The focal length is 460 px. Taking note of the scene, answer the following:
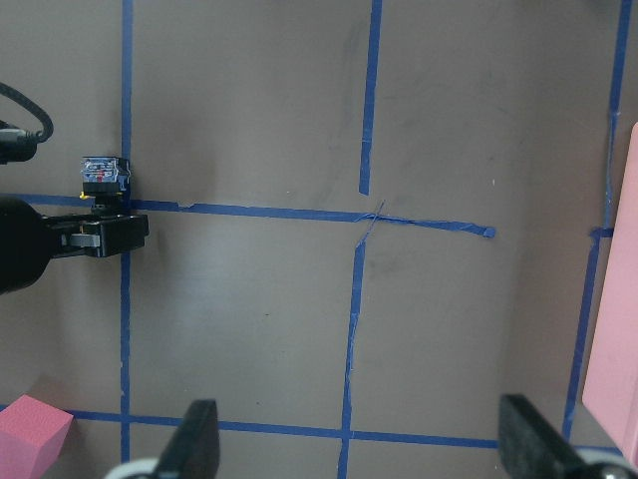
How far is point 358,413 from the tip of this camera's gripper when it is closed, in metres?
0.362

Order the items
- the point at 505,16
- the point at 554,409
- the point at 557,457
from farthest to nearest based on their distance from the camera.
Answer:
the point at 554,409
the point at 505,16
the point at 557,457

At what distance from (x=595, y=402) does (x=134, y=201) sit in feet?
1.672

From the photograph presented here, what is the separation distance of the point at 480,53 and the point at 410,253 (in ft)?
0.674

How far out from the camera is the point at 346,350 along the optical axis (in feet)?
1.605

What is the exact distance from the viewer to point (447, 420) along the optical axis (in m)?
0.496

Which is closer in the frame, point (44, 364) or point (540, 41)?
point (540, 41)

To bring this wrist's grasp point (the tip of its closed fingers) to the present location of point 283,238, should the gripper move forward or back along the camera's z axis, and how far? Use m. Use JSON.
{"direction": "forward", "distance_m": 0.315}

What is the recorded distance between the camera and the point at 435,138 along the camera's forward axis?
457 mm

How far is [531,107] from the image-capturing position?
0.450m

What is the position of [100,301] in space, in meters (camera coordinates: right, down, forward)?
(-0.234, 0.065, 0.492)

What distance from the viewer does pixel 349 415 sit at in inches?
19.62

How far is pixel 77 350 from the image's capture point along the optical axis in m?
0.500

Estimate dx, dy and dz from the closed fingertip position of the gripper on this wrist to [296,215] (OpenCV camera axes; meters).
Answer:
(-0.036, -0.084, 0.311)

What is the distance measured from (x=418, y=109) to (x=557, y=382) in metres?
0.320

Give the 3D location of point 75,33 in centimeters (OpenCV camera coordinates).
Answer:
(-24.2, -20.5, 45.5)

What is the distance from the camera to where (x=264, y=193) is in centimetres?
47.0

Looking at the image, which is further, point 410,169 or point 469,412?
point 469,412

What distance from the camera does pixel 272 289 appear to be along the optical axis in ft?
1.585

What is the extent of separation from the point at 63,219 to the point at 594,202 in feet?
1.617

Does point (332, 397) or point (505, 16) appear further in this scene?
point (332, 397)

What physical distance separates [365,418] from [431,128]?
311 mm

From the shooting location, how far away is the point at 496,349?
1.587ft

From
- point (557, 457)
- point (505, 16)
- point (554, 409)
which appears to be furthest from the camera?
point (554, 409)

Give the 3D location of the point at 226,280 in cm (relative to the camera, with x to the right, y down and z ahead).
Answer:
(-9.8, 4.1, 48.3)

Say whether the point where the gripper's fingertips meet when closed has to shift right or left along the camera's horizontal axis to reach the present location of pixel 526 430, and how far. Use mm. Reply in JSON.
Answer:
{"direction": "right", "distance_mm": 44}

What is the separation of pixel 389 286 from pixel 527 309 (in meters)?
0.145
